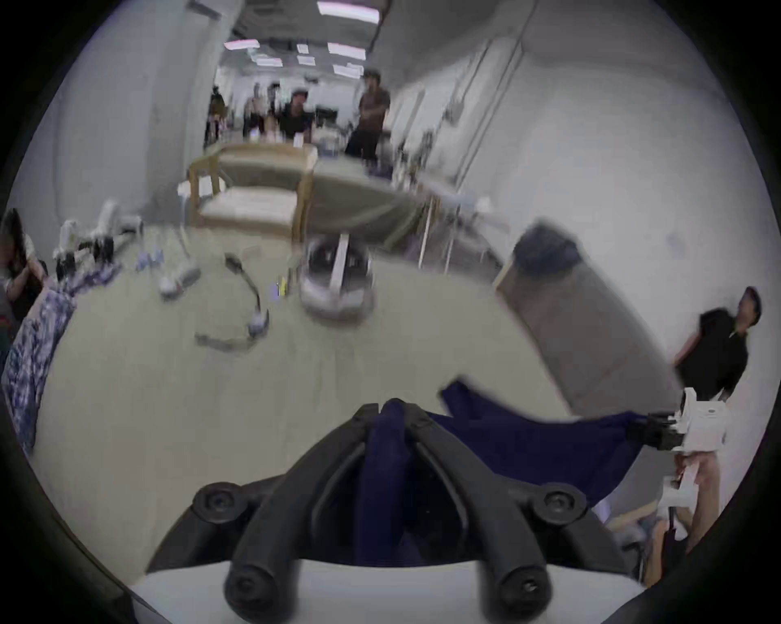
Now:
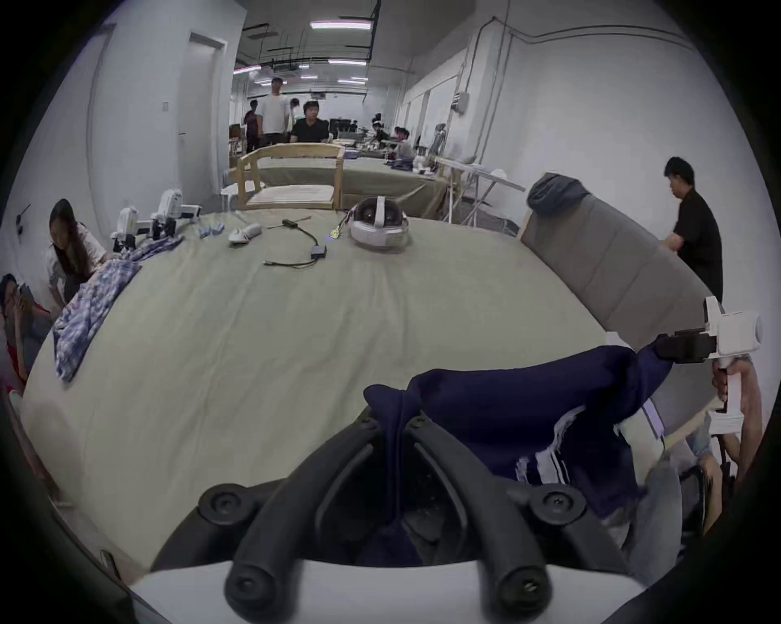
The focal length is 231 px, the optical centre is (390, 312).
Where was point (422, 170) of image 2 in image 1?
[402, 182]
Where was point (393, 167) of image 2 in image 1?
[371, 175]
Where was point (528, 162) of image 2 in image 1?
[516, 186]
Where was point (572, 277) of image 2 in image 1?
[547, 346]
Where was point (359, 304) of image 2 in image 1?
[299, 416]
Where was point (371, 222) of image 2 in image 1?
[327, 278]
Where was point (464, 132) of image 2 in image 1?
[452, 144]
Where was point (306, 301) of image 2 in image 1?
[239, 408]
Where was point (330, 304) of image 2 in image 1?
[265, 416]
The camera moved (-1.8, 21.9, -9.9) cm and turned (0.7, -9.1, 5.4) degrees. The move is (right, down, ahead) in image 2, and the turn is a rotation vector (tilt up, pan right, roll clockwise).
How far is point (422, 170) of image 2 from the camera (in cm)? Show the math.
Same point in image 1: (402, 182)
Lens distortion: too large to triangulate
Depth by eye ~ 196.5 cm
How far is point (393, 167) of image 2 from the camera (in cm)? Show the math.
Same point in image 1: (371, 175)
Lens distortion: too large to triangulate
Depth by eye ~ 196.1 cm
